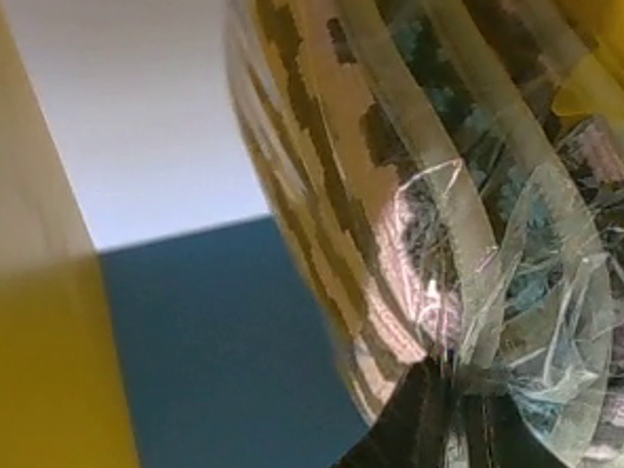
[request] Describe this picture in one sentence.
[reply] A close-up shows a striped, patterned item in crinkled clear plastic at the right, with a yellow surface at the left and a white and dark blue background behind.
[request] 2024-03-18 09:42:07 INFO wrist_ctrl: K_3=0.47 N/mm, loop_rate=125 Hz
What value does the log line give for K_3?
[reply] The log line gives K_3 as 0.47 N/mm.
[request] How far away from the viewer does the point at (433, 129) sit?
[reply] 12.8 centimetres
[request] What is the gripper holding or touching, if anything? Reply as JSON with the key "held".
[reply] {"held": "patterned item in clear plastic wrapping"}
[request] Estimate depth: the point at (203, 203).
[reply] 46.5 centimetres
